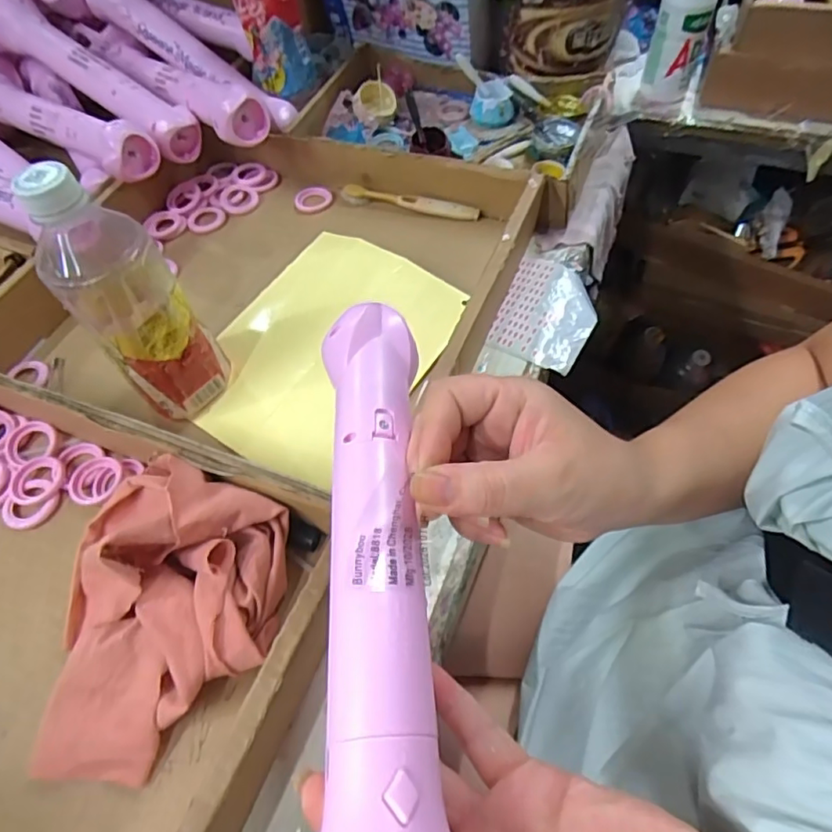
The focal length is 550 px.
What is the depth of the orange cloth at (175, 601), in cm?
31.6
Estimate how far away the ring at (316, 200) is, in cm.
55.7
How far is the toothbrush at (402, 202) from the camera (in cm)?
54.1
